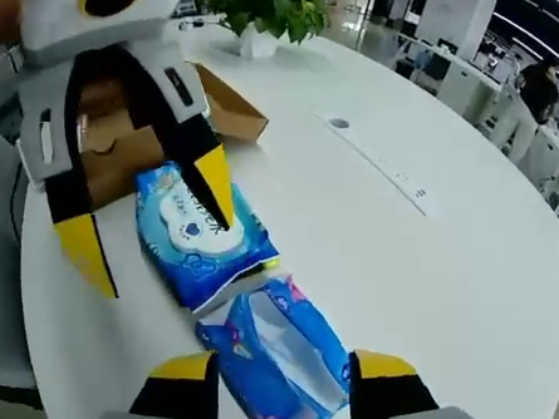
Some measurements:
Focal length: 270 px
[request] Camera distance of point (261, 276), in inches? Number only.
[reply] 10.7
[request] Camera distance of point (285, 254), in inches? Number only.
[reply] 11.6
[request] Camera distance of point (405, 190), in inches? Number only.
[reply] 15.6
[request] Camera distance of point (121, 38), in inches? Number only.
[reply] 3.9
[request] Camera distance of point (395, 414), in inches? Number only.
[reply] 2.1
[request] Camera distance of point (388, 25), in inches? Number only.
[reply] 167.2
